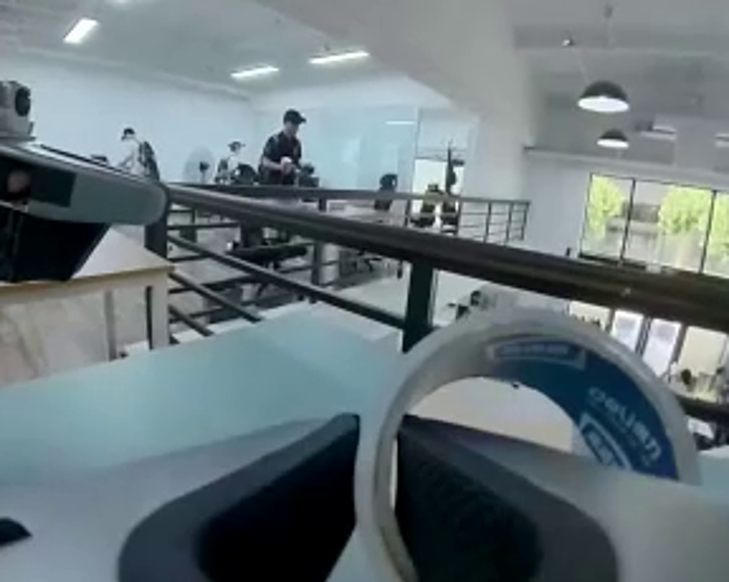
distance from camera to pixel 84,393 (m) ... 0.568
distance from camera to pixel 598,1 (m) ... 3.202
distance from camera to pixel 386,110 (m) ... 4.876
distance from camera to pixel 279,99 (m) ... 5.414
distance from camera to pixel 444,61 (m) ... 3.463
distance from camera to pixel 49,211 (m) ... 0.171
